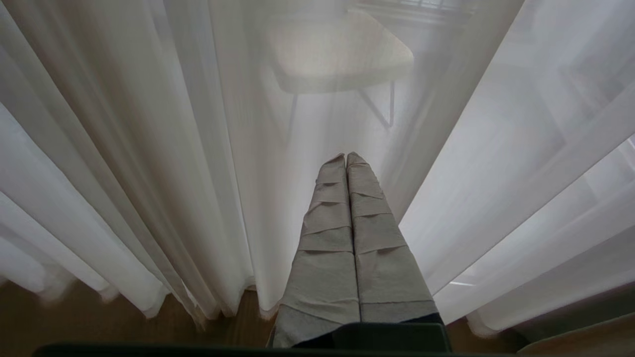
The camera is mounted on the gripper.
The 3D distance between the spot at 101,98 and the spot at 85,82 comes to 0.8 inches.
The camera's distance to the spot at 101,98 comes out to 12.8 inches.
As far as I can tell, the spot at 85,82 is 12.1 inches from the camera.
